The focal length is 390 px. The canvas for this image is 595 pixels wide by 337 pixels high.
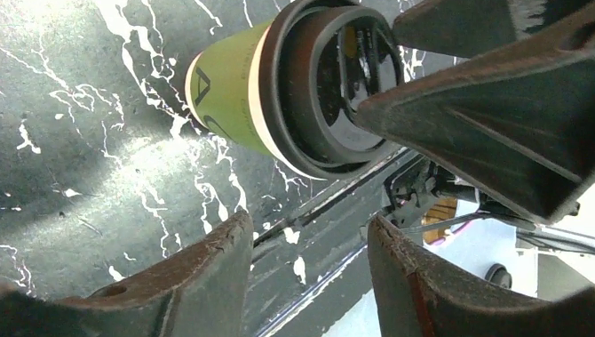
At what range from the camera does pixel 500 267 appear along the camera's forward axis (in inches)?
25.38

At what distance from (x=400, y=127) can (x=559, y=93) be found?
5.2 centimetres

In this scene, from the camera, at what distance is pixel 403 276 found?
3.49 inches

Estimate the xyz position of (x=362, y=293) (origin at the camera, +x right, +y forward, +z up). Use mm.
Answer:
(71, 408, -135)

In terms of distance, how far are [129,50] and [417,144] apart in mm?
178

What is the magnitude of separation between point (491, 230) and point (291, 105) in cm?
55.8

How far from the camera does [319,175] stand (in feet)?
0.592

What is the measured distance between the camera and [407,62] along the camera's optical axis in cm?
40.0

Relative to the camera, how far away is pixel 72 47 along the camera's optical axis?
21.2 cm

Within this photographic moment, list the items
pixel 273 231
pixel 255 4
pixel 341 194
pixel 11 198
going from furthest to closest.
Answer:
pixel 341 194
pixel 273 231
pixel 255 4
pixel 11 198

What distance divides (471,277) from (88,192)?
0.705ft

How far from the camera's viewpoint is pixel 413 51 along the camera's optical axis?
40.5cm

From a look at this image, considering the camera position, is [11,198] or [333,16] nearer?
[333,16]

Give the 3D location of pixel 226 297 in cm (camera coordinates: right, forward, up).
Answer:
(-2.0, 10.6, -3.6)

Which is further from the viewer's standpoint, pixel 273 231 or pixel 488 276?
pixel 488 276

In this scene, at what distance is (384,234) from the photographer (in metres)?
0.117

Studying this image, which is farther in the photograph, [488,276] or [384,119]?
[488,276]

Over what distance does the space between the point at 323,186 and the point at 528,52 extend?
0.831 feet

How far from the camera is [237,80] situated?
18.2cm

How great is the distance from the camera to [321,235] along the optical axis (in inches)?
14.15

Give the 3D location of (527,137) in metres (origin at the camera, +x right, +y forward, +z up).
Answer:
(0.075, 0.121, 0.010)

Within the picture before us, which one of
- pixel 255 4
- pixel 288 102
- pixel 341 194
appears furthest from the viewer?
pixel 341 194

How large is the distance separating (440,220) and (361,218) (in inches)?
5.50
